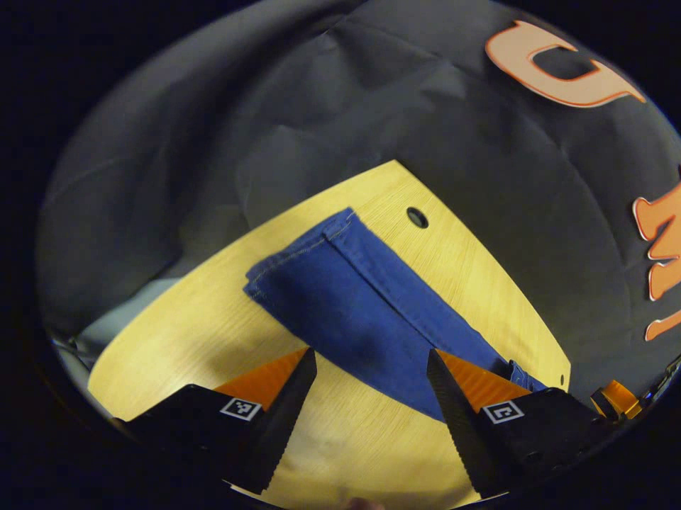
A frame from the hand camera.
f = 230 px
Prompt: What's the range from the camera to point (239, 241)? Roughly is fine.
Response: 27 centimeters

Prompt: What's the camera depth reading for point (327, 103)? Roughly is fine.
Response: 47 centimeters

Prompt: camera to point (540, 217) distance pls
Roughly is fine.
Response: 38 centimeters

